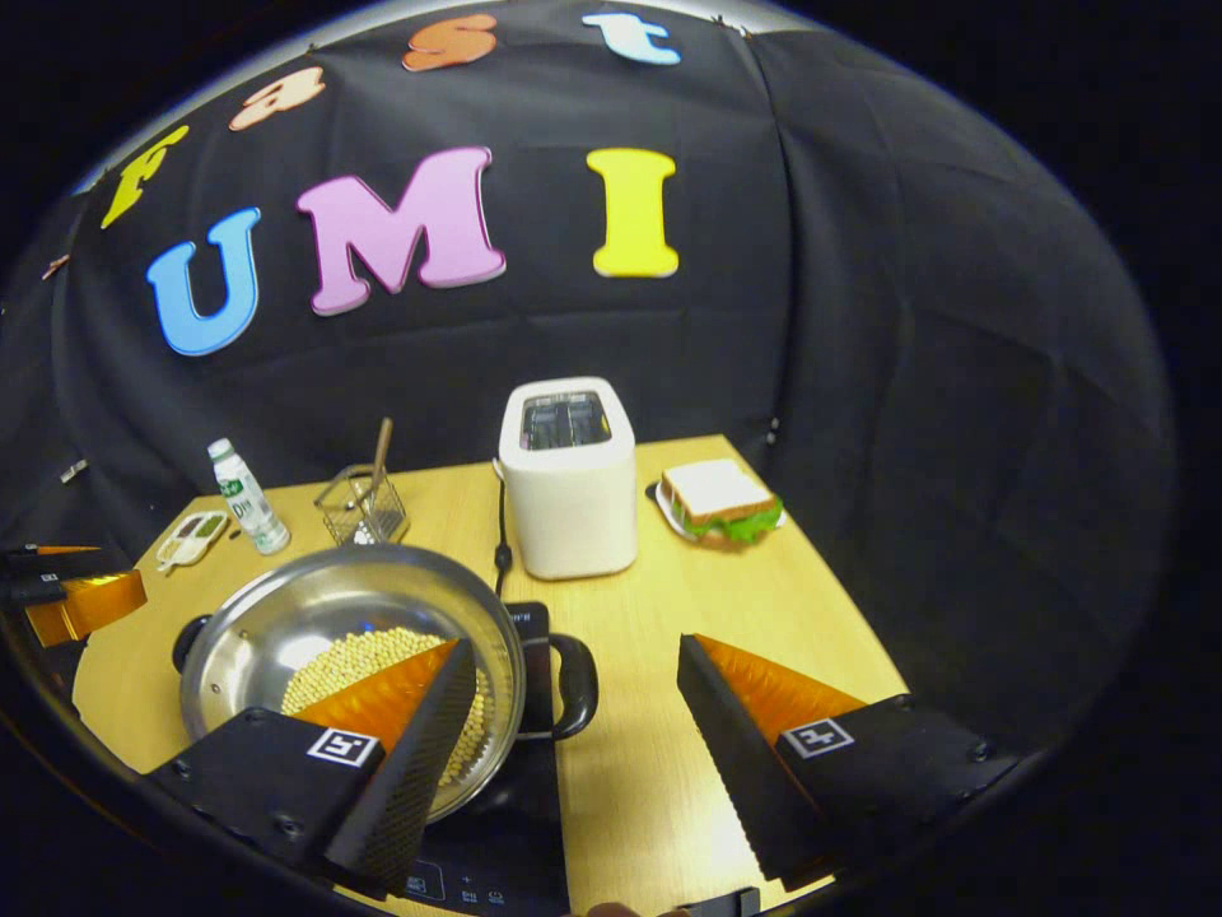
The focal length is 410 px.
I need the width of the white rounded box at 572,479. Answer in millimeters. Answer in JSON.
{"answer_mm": 112}
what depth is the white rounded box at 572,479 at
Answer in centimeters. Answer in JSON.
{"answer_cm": 33.9}
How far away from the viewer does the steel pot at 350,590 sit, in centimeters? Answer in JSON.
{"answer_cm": 29.5}
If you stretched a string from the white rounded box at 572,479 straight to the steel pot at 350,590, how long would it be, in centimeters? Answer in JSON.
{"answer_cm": 22.0}
